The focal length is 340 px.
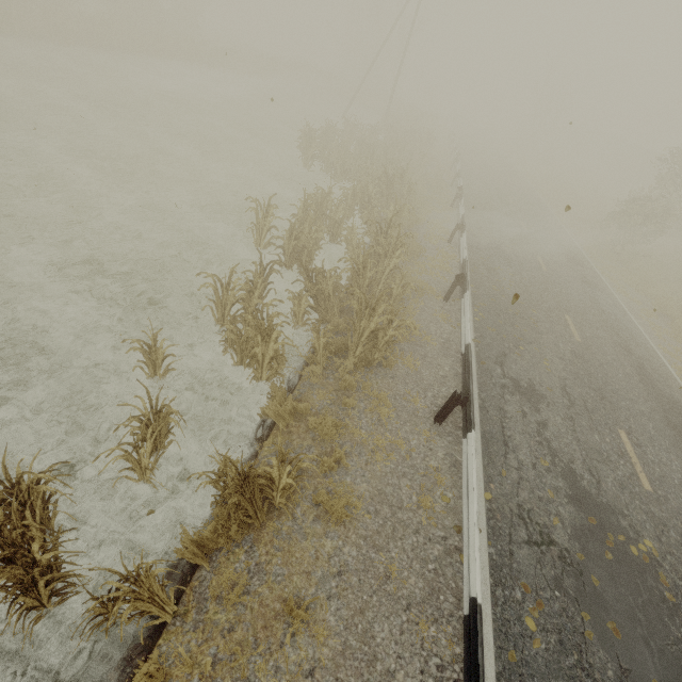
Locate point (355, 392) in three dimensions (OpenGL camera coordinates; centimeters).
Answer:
(29, -106, -698)

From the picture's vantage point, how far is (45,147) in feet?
39.5

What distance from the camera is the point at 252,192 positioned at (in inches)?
564

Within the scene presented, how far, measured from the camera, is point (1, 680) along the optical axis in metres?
3.46

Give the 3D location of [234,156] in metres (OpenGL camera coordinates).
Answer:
(-5.23, 9.12, -16.83)

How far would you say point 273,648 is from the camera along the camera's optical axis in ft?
12.6

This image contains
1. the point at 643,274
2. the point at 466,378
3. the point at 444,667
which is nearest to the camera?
the point at 444,667

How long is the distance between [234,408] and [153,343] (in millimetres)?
1864

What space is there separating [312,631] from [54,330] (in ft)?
22.8

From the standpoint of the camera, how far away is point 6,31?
20109mm

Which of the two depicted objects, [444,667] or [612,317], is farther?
[612,317]

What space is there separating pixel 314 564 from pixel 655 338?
622 inches

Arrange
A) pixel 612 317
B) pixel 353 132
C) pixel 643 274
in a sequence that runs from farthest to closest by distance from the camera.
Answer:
pixel 353 132 > pixel 643 274 > pixel 612 317

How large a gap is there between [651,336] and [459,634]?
14518 millimetres

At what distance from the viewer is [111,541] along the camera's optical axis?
4.54m

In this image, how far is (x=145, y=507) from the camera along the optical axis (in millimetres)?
4934

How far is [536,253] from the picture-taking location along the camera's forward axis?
52.9ft

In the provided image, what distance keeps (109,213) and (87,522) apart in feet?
30.0

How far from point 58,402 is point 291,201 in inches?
462

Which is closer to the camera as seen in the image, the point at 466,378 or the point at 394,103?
the point at 466,378

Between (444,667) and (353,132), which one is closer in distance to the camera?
(444,667)

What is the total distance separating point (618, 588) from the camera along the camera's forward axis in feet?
17.0

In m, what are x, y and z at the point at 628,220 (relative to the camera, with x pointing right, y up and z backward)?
(16.51, 6.96, -19.61)
